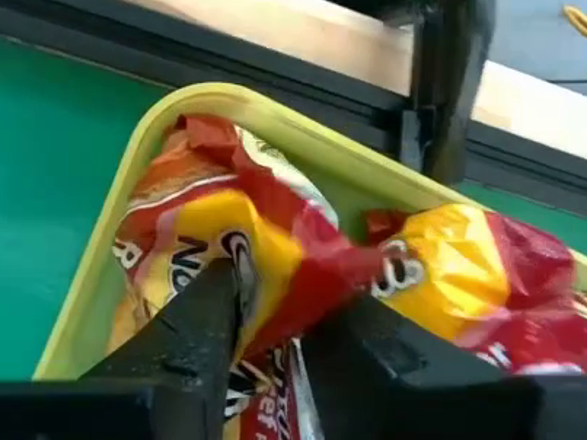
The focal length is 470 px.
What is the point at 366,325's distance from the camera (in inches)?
3.07

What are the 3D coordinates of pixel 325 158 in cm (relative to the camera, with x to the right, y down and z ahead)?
(0.8, -1.6, 12.4)

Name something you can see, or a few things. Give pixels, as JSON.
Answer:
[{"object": "red-and-yellow crinkly packet", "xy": [350, 271]}]

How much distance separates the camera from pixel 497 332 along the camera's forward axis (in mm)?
107

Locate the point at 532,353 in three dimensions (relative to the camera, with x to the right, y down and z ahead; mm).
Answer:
(49, 28, 107)

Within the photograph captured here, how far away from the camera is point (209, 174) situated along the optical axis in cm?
10.4

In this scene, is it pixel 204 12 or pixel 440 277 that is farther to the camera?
pixel 204 12

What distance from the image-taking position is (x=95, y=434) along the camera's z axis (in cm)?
3.5

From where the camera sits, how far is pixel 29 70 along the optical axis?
145mm

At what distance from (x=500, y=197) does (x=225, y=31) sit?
0.123m

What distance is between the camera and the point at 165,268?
101 millimetres

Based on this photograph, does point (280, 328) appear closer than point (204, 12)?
Yes

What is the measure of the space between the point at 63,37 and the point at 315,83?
79 millimetres

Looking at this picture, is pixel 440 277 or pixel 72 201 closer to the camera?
pixel 440 277

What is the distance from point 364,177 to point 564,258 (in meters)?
0.048

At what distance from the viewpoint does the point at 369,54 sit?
0.565 feet

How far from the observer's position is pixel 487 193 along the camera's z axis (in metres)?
0.198

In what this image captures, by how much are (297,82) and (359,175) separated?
0.153ft
